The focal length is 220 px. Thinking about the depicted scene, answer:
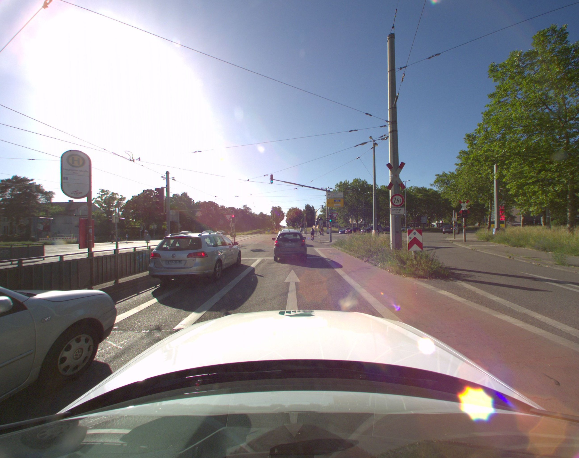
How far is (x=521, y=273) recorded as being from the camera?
726 centimetres

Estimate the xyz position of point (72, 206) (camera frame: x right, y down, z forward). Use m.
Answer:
(-73.95, -7.03, 72.34)

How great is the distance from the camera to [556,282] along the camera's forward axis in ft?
19.8

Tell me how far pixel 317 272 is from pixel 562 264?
9.40m

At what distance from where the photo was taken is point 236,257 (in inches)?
356

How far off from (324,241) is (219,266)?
20.7 metres

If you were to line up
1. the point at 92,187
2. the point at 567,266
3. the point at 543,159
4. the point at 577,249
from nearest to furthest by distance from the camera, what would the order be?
the point at 92,187 < the point at 567,266 < the point at 577,249 < the point at 543,159

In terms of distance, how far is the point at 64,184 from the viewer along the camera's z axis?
5.32 m

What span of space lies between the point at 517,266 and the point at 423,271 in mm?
4953

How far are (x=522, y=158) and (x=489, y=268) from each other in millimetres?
11254

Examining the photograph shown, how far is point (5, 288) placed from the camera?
5.97ft

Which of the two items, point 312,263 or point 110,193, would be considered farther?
point 110,193

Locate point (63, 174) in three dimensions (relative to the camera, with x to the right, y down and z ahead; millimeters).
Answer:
(-5627, -1274, 5310)

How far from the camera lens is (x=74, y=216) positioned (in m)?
69.9

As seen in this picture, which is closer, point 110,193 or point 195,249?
point 195,249

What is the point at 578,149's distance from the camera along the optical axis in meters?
16.0

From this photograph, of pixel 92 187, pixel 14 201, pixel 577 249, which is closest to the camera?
pixel 92 187

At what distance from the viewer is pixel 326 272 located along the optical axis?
7.81 metres

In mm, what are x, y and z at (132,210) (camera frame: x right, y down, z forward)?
(-42283, -4391, 56815)

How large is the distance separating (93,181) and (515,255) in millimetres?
17496

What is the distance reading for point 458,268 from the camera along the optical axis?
8.28 meters

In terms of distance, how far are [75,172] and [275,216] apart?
229 feet

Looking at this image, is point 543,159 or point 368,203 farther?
point 368,203
